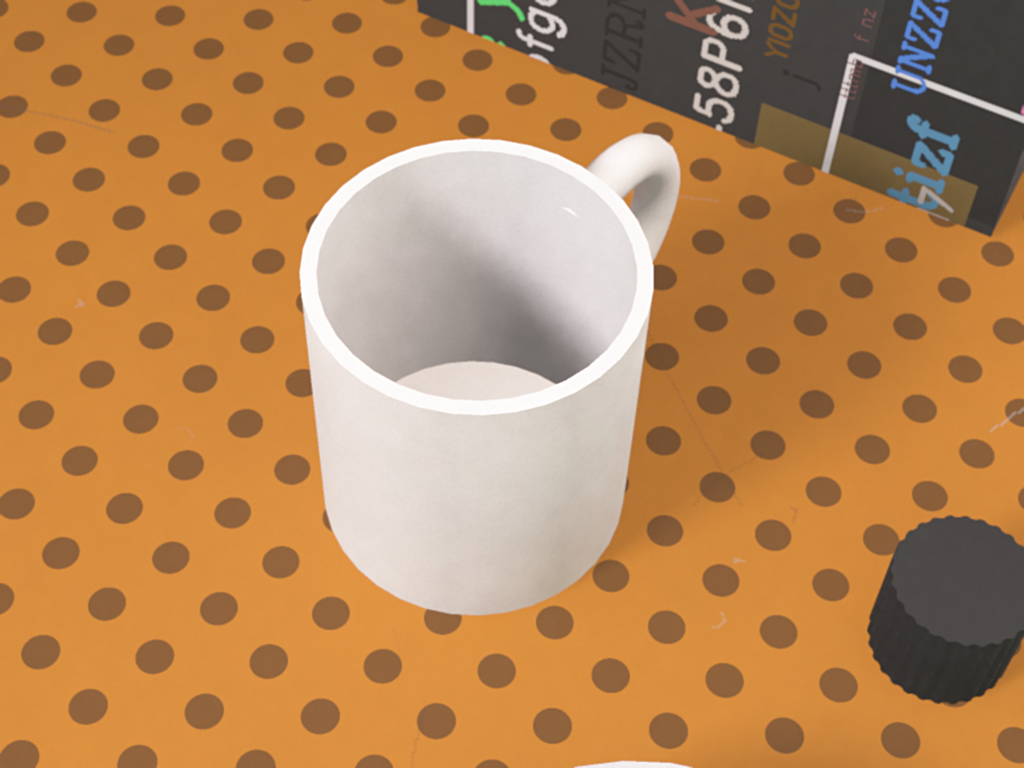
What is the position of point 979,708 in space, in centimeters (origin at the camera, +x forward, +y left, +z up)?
(38.6, -9.9, -6.8)

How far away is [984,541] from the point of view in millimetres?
378

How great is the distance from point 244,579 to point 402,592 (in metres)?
0.035

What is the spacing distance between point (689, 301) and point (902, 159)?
6.5 cm

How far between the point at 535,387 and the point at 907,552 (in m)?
0.097

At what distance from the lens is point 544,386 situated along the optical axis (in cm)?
42.6

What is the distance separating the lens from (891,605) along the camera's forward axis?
0.376 metres

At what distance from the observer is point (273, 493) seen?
0.412 metres

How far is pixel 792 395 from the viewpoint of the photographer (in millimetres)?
431

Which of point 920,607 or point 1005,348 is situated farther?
point 1005,348

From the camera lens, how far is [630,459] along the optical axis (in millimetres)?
420

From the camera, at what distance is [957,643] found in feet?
1.198

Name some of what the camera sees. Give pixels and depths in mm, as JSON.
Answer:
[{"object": "mug", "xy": [482, 321], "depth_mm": 417}]

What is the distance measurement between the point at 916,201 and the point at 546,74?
10.4cm

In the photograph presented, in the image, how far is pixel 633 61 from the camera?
0.476 meters

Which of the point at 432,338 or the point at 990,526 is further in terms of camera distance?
the point at 432,338

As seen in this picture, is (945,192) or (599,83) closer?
(945,192)

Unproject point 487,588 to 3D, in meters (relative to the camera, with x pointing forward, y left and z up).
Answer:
(0.386, 0.005, -0.043)
